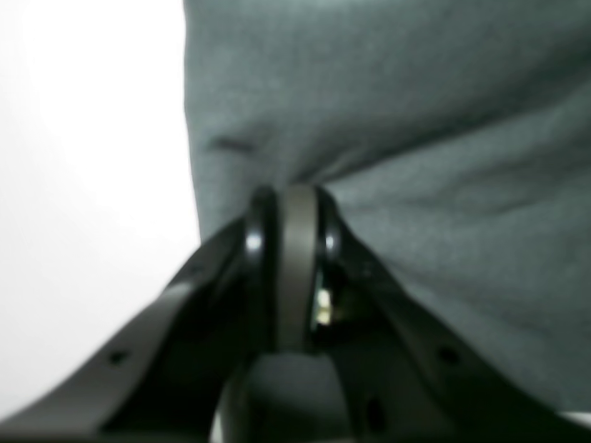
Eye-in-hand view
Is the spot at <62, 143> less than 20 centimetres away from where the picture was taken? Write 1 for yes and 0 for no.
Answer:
1
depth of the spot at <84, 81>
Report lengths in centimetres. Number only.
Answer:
9.5
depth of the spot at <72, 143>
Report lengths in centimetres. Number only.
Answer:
9.7
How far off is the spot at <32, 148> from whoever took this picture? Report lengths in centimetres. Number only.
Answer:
9.7
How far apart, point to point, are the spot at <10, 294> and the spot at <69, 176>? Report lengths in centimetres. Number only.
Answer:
4.0
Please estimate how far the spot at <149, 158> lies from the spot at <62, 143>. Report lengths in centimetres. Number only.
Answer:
2.2
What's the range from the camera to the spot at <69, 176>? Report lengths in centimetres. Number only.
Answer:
9.8
